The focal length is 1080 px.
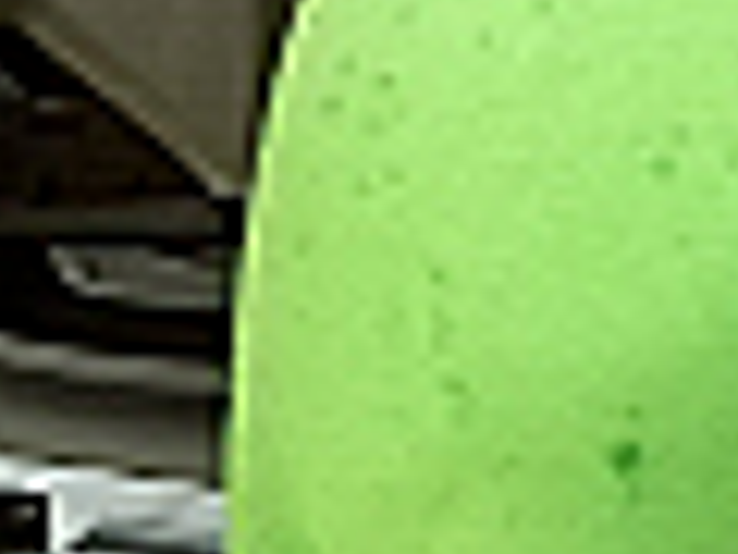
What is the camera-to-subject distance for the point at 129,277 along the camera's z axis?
480mm

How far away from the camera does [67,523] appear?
1.510 ft

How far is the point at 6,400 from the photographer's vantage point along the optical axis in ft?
1.53

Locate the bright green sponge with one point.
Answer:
(731, 313)

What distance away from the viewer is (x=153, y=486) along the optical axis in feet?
1.45
